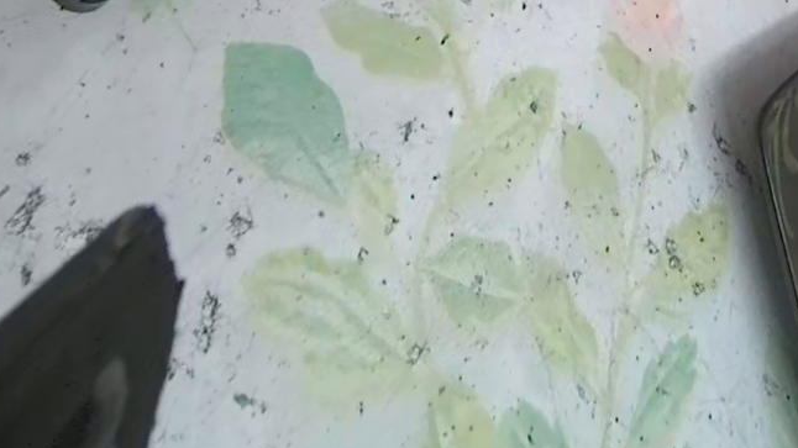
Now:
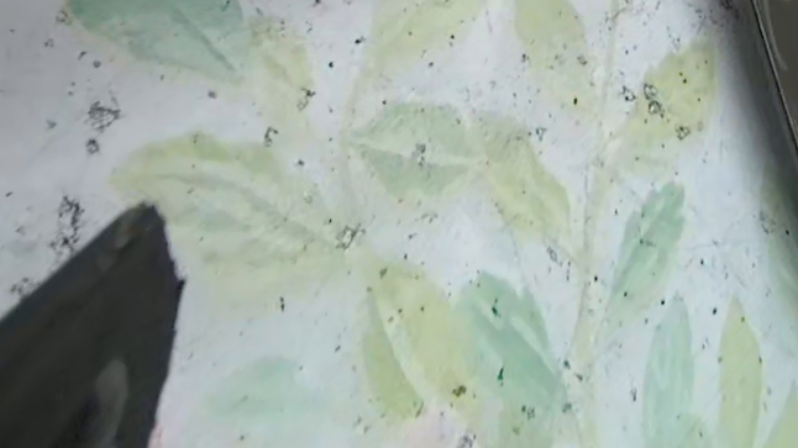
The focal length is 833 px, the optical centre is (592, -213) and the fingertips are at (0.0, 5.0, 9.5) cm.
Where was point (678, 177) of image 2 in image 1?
[692, 331]
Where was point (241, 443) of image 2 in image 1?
out of view
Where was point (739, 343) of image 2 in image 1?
out of view
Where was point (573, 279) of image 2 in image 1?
[597, 418]
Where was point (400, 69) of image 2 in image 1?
[466, 206]
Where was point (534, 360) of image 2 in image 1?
out of view
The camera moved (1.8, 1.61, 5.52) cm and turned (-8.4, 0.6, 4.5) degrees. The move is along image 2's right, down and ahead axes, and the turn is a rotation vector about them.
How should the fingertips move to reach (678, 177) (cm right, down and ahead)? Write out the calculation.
Same point in image 1: (692, 331)
Lens distortion: small, but non-square pixels can throw off triangulation
Depth by eye ≈ 29.0 cm
Right of the camera ≈ 3.0 cm
Down from the camera ≈ 12.7 cm
From the fingertips = (right, down, depth) − fingertips = (3.0, 12.7, 29.0) − (0.0, 5.0, 9.5) = (3.0, 7.7, 19.5) cm
Between the fingers? no
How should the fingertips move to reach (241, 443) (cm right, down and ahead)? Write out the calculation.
Same point in image 1: out of view, so can't triangulate
Depth by eye ≈ 18.5 cm
Right of the camera ≈ -7.8 cm
Down from the camera ≈ 13.7 cm
From the fingertips = (right, down, depth) − fingertips = (-7.8, 13.7, 18.5) − (0.0, 5.0, 9.5) = (-7.8, 8.7, 9.0) cm
Between the fingers? no
